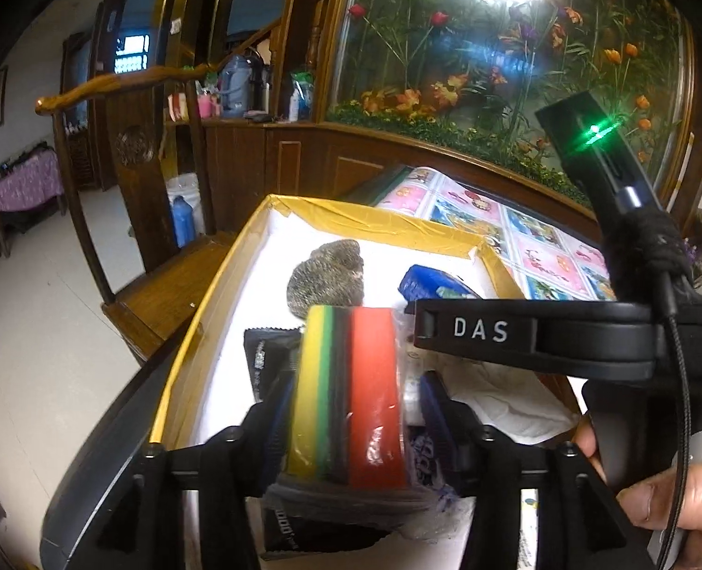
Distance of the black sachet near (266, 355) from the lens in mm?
148

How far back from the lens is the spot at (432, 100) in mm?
1070

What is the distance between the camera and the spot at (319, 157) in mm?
1352

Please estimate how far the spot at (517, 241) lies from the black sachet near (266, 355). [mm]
445

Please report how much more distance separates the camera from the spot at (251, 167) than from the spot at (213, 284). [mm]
1177

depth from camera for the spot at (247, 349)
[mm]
161

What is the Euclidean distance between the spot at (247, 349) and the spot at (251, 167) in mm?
1417

